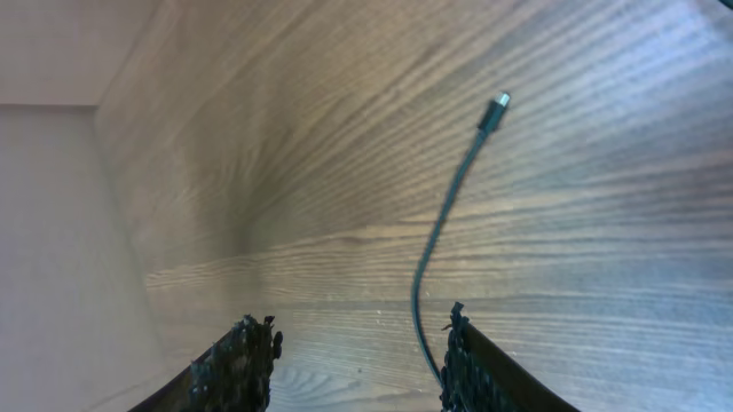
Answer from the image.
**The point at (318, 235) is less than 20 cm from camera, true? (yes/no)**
No.

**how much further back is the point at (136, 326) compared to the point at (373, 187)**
The point at (136, 326) is more remote from the camera than the point at (373, 187) by 49.5 cm.

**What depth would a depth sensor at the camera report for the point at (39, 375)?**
The range from the camera to the point at (39, 375) is 70.1 cm.

